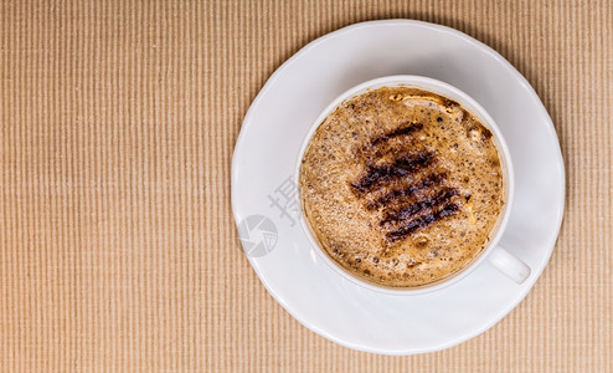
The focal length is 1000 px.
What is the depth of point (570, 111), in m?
0.483
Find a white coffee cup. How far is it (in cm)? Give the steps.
Pixel: (508, 177)
Edges: (364, 82), (515, 281)
Size in pixels = sqrt((515 - 364)^2 + (281 - 82)^2) = 250 px
Actual size ≈ 10.6 cm
Depth = focal length * actual size / size in pixels = 1000 * 10.6 / 250 = 42.4 cm
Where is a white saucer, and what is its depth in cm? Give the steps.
Pixel: (279, 199)
Edges: (356, 348), (423, 23)
Size in pixels = sqrt((423 - 356)^2 + (348 - 23)^2) = 332 px
Actual size ≈ 15.4 cm
Depth = focal length * actual size / size in pixels = 1000 * 15.4 / 332 = 46.4 cm
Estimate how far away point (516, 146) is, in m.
0.458
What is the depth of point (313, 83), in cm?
46.1
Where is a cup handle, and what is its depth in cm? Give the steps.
Pixel: (509, 265)
Edges: (492, 251), (526, 277)
Size in pixels = sqrt((526 - 492)^2 + (277 - 251)^2) = 43 px
Actual size ≈ 1.8 cm
Depth = focal length * actual size / size in pixels = 1000 * 1.8 / 43 = 41.9 cm
